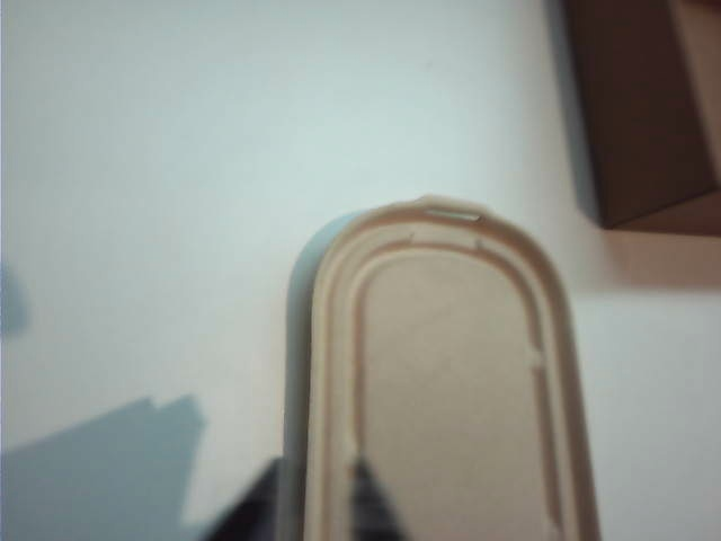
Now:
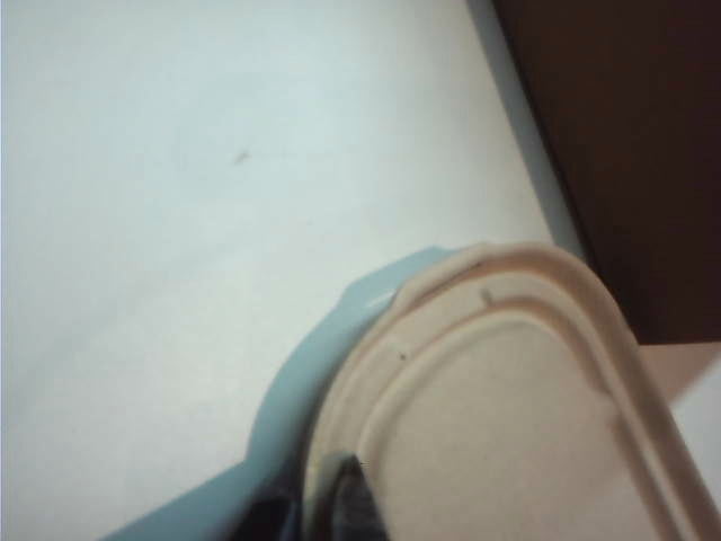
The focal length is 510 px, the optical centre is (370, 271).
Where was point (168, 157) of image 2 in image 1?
[390, 58]
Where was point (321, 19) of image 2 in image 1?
[470, 19]
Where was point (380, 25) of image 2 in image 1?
[501, 28]
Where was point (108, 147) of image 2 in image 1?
[368, 48]
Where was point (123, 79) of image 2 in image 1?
[379, 24]
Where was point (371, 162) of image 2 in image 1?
[481, 89]
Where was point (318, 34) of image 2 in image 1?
[467, 25]
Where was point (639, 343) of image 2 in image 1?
[633, 235]
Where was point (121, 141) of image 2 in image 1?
[373, 47]
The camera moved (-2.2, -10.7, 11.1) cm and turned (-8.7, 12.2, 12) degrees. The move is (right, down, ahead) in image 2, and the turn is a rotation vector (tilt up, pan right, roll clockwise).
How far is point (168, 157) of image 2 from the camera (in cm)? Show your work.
Same point in image 1: (390, 58)
Lens distortion: small
Without the rotation = (390, 58) rotated by (8.7, -12.2, -12) degrees = (219, -34)
Disparity in y = -34 - 157 = -191 px
Pixels from centre = -34 - 271 = -305 px
Depth = (focal length * move down - pixels from centre * move ahead) / disparity = (510 * (-10.7) - (-305) * 11.1) / (-191) = (-5457 - (-3385.5)) / (-191) = -2071.5 / (-191) = 10.8 cm
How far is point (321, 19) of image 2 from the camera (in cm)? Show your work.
Same point in image 1: (470, 19)
Lens distortion: small
Without the rotation = (470, 19) rotated by (8.7, -12.2, -12) degrees = (297, -88)
Disparity in y = -88 - 19 = -107 px
Pixels from centre = -88 - 271 = -359 px
Depth = (focal length * move down - pixels from centre * move ahead) / disparity = (510 * (-10.7) - (-359) * 11.1) / (-107) = (-5457 - (-3984.9)) / (-107) = -1472.1 / (-107) = 13.8 cm
